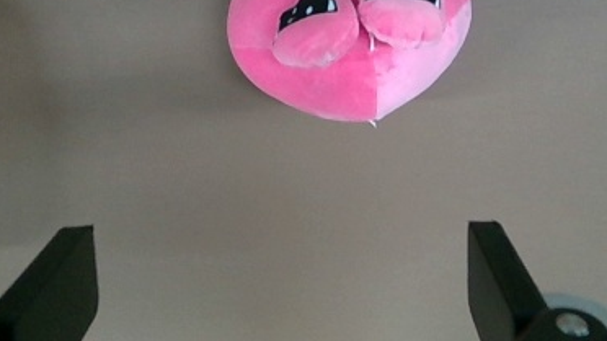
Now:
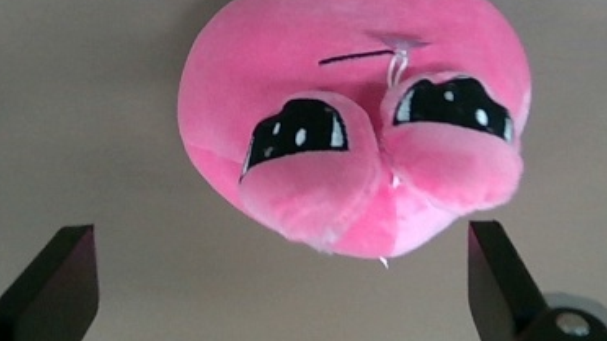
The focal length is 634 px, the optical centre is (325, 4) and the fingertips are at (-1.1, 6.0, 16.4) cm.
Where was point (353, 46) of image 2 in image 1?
out of view
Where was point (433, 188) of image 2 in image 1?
[389, 31]
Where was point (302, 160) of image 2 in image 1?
[310, 20]
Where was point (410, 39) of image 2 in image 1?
out of view
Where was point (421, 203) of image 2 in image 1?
[390, 63]
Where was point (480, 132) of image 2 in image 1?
out of view
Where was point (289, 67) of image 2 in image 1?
out of view
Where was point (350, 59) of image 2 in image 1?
out of view
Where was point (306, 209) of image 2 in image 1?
[313, 45]
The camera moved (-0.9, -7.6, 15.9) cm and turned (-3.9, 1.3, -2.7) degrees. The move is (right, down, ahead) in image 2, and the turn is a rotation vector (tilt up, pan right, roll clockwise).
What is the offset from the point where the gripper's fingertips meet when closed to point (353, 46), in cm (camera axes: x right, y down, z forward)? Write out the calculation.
Match in image 1: out of view, so can't triangulate
Estimated depth ≈ 28.6 cm
Right of the camera = (x - centre x) * depth / focal length = (353 - 325) * 28.6 / 634 = 1.3 cm
Down from the camera = (y - centre y) * depth / focal length = (46 - 4) * 28.6 / 634 = 1.9 cm
Offset = (right, down, depth) - fingertips = (1.3, 1.9, 28.6) - (-1.1, 6.0, 16.4) = (2.4, -4.1, 12.2) cm
Between the fingers? no
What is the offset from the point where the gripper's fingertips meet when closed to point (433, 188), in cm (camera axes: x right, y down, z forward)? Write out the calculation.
Match in image 1: (389, 31)
Lens distortion: small
With the camera's turn undone = (389, 31) rotated by (3.9, -1.3, 2.7) degrees = (374, -10)
Disparity in y = -10 - 188 = -198 px
Pixels from centre = -10 - 4 = -14 px
Depth = (focal length * move down - pixels from centre * move ahead) / disparity = (634 * (-7.6) - (-14) * 15.9) / (-198) = (-4818.4 - (-222.6)) / (-198) = -4595.8 / (-198) = 23.2 cm
Right of the camera = (x - centre x) * depth / focal length = (433 - 325) * 23.2 / 634 = 4.0 cm
Down from the camera = (y - centre y) * depth / focal length = (188 - 4) * 23.2 / 634 = 6.7 cm
Offset = (right, down, depth) - fingertips = (4.0, 6.7, 23.2) - (-1.1, 6.0, 16.4) = (5.1, 0.7, 6.8) cm
Between the fingers? no
